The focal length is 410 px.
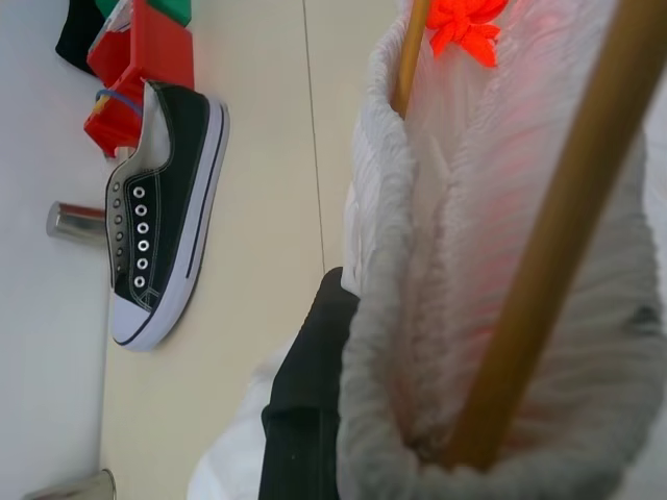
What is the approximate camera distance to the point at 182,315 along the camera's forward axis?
411 millimetres

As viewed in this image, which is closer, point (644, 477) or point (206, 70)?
point (644, 477)

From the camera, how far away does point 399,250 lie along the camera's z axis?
100 millimetres

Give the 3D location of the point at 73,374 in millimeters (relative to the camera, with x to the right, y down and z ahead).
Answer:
(-316, 149, 497)

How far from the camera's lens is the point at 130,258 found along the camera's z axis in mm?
403

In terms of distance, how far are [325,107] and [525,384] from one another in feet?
0.889

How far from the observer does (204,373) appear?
0.370 metres

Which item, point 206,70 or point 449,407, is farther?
point 206,70

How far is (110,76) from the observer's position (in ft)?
1.791

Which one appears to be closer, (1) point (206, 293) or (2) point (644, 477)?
(2) point (644, 477)

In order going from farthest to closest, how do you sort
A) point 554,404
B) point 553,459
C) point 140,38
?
1. point 140,38
2. point 554,404
3. point 553,459

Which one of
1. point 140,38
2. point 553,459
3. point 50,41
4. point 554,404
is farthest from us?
point 50,41

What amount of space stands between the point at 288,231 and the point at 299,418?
26.0 centimetres

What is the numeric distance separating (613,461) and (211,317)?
34.0cm

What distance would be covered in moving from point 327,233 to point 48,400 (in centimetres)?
41.5

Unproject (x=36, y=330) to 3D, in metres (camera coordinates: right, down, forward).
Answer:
(-0.348, 0.092, 0.480)

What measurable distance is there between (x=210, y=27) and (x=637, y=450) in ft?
1.784

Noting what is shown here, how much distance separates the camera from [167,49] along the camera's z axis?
469mm

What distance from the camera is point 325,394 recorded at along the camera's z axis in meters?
0.071

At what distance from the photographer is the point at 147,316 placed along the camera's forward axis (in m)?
0.393

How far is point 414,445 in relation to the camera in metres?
0.084

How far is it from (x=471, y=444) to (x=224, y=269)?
0.321 m

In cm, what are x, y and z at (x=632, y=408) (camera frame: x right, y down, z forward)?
(7.1, 3.7, 9.8)
